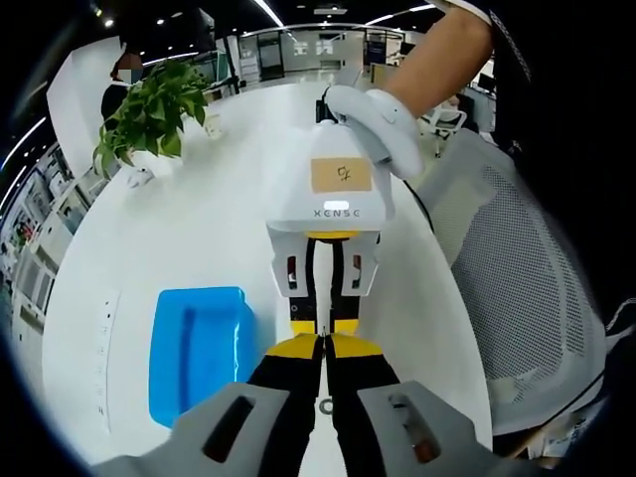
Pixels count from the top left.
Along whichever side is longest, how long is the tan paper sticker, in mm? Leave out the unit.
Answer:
25
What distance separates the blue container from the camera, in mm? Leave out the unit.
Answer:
204
